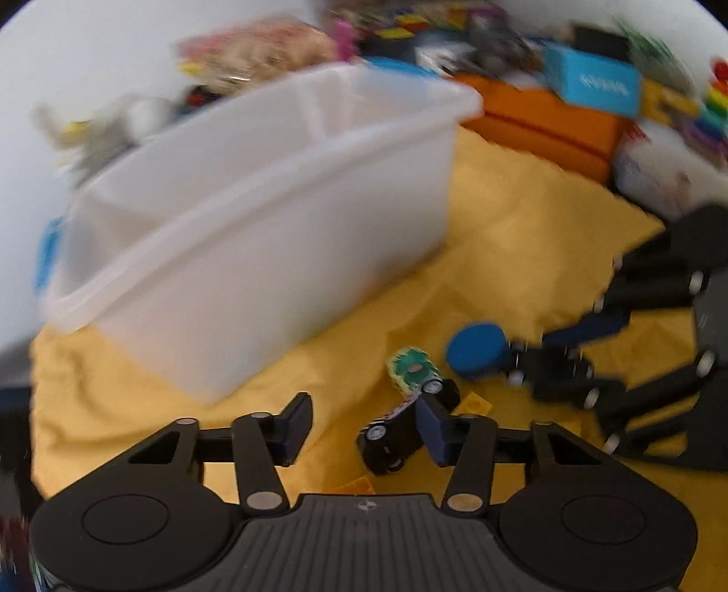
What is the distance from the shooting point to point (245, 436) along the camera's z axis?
0.087 meters

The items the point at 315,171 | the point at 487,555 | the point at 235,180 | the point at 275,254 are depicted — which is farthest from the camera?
the point at 235,180

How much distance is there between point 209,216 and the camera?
0.116 metres

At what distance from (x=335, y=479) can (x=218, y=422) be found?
9.0 centimetres

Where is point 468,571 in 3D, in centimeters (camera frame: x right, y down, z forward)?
(1.7, 3.9, 4.2)

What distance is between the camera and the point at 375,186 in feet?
0.564

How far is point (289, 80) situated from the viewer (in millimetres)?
232

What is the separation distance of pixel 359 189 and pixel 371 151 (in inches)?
1.09

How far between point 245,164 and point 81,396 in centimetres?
24.9

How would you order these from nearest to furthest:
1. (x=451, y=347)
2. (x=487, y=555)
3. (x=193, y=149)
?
(x=487, y=555) < (x=451, y=347) < (x=193, y=149)

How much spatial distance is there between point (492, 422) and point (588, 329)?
94 mm

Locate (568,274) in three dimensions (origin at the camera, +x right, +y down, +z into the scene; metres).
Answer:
(0.156, -0.037, 0.223)

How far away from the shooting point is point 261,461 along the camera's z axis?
75 mm

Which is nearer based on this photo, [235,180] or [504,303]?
[504,303]

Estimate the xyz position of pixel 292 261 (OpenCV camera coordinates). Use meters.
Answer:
(-0.037, -0.032, 0.174)

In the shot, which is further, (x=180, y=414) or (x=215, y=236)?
(x=180, y=414)

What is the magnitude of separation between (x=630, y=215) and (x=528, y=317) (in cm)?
19.2

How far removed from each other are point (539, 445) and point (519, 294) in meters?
0.163

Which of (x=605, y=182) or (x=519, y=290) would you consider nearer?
(x=519, y=290)

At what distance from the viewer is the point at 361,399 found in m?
0.192

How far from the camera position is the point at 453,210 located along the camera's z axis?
11.62 inches

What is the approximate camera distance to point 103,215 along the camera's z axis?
197mm

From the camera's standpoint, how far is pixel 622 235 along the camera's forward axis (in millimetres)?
236
